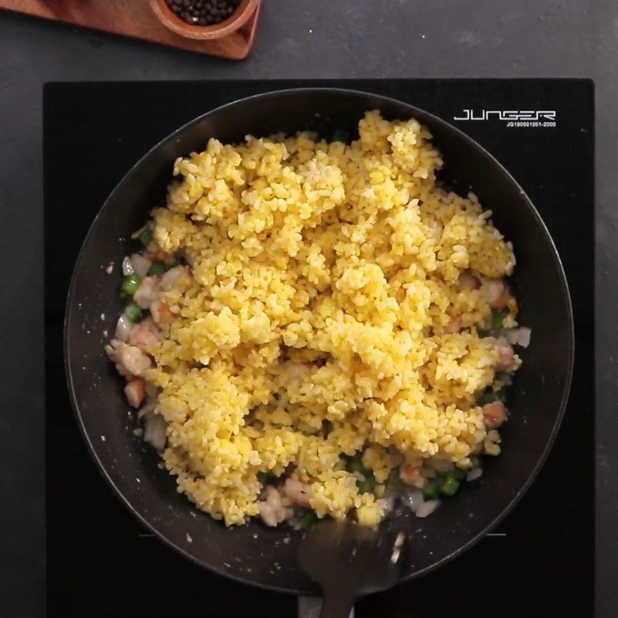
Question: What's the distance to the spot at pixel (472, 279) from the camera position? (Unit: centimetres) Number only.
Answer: 70.6

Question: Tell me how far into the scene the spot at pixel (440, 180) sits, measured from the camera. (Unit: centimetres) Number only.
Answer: 71.1

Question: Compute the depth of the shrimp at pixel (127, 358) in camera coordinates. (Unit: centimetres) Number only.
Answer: 70.2

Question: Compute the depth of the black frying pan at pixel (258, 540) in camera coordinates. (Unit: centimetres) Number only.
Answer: 70.8

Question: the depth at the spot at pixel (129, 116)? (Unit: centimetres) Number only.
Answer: 72.4

